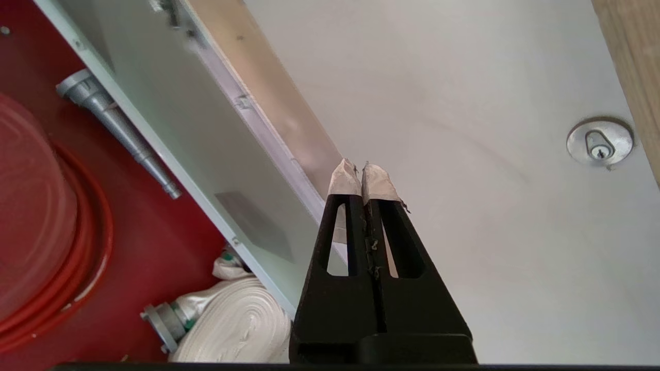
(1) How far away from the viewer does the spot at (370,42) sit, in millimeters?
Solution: 341 millimeters.
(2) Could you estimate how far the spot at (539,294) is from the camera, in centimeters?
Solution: 41.5 centimeters.
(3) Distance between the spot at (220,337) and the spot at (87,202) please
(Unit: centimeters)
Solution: 34.0 centimeters.
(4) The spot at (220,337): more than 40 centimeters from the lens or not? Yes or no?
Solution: Yes.
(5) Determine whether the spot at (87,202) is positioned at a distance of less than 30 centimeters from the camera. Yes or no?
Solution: No.
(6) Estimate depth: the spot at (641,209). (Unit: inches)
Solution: 12.2 inches.
